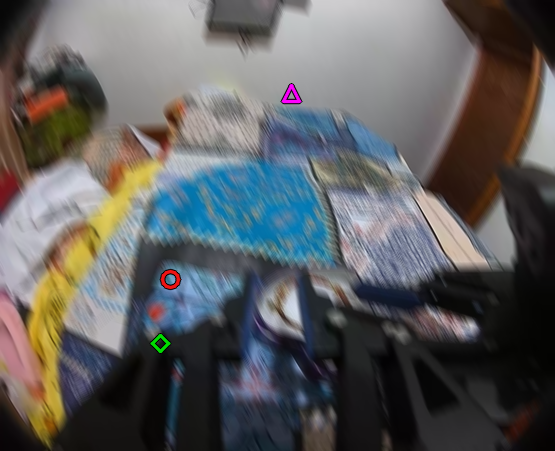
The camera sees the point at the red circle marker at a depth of 165 mm.
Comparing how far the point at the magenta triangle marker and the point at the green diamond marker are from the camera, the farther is the point at the magenta triangle marker.
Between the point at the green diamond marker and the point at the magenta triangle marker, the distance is 1492 mm.
